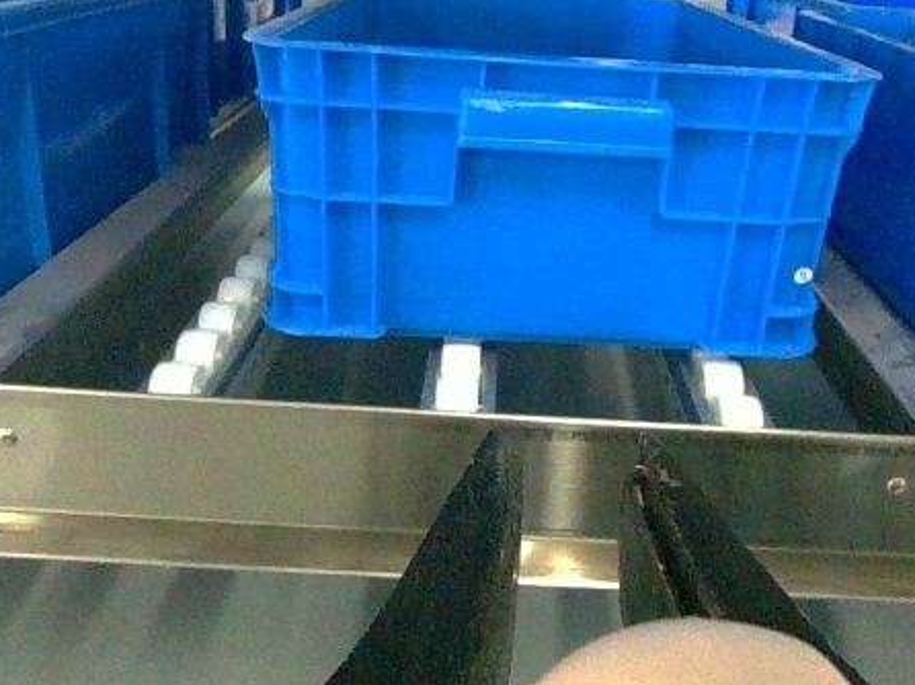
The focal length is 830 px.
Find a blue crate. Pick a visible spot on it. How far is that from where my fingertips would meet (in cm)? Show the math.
Where the fingertips would meet: at (579, 431), depth ≈ 10.0 cm
Blue crate: at (557, 167), depth ≈ 42.1 cm
Forward = object depth − fingertip depth = 42.1 − 10.0 = 32.1 cm
Right of the fingertips ≈ 1.6 cm
Down from the fingertips ≈ -6.2 cm
Distance = √(forward² + right² + down²) = √(32.1² + 1.6² + (-6.2)²) = 32.7 cm
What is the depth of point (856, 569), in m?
0.394
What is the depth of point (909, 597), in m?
0.392
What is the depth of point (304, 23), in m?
0.488
